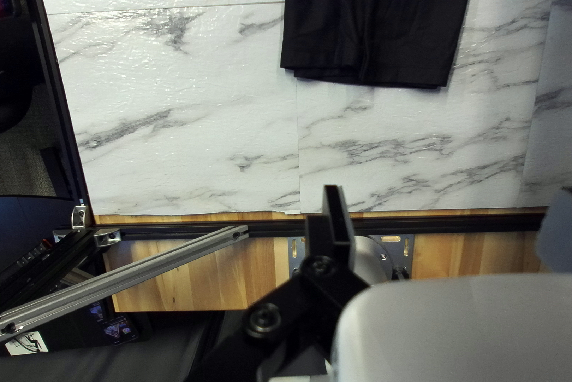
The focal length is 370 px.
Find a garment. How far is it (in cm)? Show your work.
Location: (380, 42)
Edge pixels: (282, 44), (456, 44)
Size in the image = 456 - 282 = 174 px
Actual size ~ 20.8 cm
Distance = focal length * actual size / size in the image = 370 * 20.8 / 174 = 44.2 cm
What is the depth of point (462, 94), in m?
0.48
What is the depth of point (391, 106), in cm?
48.6
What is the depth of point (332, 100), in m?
0.49
